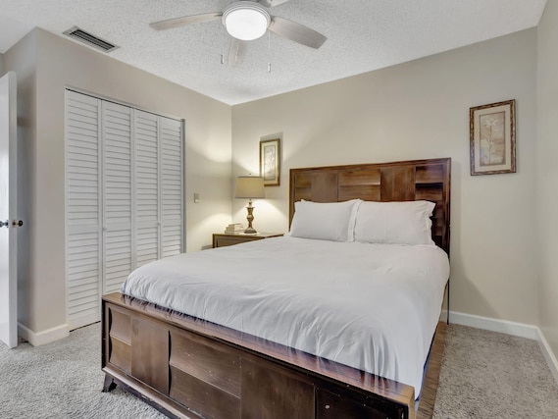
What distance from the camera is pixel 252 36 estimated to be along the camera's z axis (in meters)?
1.99

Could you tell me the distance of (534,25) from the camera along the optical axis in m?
2.56

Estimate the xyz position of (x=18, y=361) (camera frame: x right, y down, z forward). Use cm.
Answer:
(-187, 109, 213)

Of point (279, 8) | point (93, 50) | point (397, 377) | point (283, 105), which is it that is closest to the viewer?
point (397, 377)

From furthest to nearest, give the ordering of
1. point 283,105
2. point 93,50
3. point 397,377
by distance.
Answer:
point 283,105
point 93,50
point 397,377

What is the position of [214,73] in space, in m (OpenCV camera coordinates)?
(-0.70, -1.47, 3.30)

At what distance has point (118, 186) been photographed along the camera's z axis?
9.96 feet

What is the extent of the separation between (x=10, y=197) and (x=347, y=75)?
3.35 metres

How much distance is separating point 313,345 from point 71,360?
1.98 meters

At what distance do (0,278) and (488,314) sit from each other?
4.14 meters

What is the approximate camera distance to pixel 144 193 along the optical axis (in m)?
3.30

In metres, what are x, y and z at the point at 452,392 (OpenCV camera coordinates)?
(1.03, 1.09, 1.88)

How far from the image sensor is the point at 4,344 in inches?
93.8

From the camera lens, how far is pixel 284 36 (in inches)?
83.7

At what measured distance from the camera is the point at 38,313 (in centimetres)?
240

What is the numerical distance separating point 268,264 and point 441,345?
59.2 inches

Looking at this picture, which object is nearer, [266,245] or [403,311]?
[403,311]

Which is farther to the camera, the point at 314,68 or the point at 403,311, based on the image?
the point at 314,68

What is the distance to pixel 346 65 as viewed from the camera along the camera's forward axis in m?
3.16

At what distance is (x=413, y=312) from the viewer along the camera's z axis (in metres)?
1.26

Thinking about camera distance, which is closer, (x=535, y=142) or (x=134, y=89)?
(x=535, y=142)

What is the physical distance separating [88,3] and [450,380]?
352 centimetres

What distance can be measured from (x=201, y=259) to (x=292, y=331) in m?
0.90
